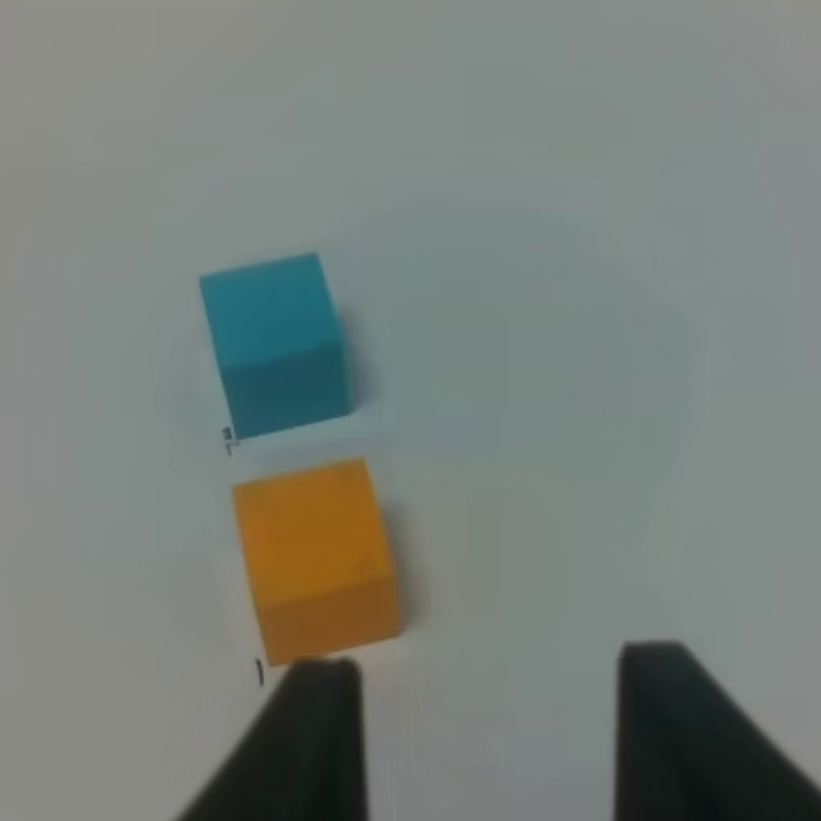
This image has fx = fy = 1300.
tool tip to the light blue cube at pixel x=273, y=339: 12.0 inches
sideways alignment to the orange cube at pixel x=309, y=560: 1.2 inches to the left
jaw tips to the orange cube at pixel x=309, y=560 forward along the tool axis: 8.8 inches
